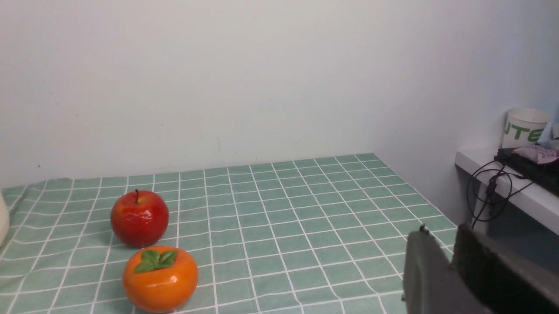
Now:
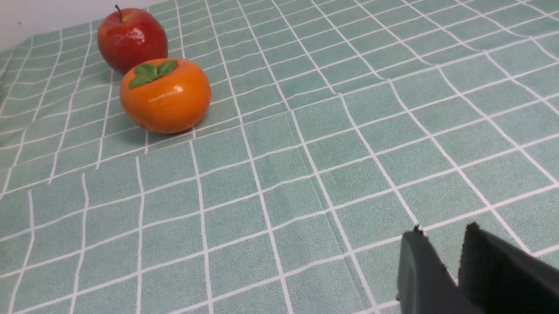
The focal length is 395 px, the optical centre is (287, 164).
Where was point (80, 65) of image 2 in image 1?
[84, 219]
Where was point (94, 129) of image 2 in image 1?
[87, 291]
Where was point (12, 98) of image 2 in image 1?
[16, 241]
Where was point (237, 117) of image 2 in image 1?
[214, 306]
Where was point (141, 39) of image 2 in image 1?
[149, 220]
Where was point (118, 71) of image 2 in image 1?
[120, 239]
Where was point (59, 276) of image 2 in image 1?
out of view
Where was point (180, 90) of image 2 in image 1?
[175, 280]
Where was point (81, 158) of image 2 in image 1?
out of view
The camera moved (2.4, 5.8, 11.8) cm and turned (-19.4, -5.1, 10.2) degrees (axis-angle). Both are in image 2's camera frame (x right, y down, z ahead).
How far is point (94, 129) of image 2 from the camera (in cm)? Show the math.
Same point in image 1: (87, 291)
Lens distortion: small
Without the rotation = (87, 291) rotated by (19.4, 5.1, -10.2) degrees = (151, 179)
Shift in x = 151 - 94 = 57 px
Pixels from centre = 151 - 287 = -136 px
Depth = (focal length × move right - pixels from centre × move ahead) / shift = (395 × 2.4 - (-136) × 11.8) / 57 = (948 - (-1604.8)) / 57 = 2552.8 / 57 = 44.8 cm
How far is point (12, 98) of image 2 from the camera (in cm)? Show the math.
Same point in image 1: (16, 241)
Lens distortion: small
Without the rotation = (16, 241) rotated by (19.4, 5.1, -10.2) degrees = (76, 146)
Shift in x = 76 - 12 = 64 px
Pixels from centre = 76 - 287 = -211 px
Depth = (focal length × move right - pixels from centre × move ahead) / shift = (395 × 2.4 - (-211) × 11.8) / 64 = (948 - (-2489.8)) / 64 = 3437.8 / 64 = 53.7 cm
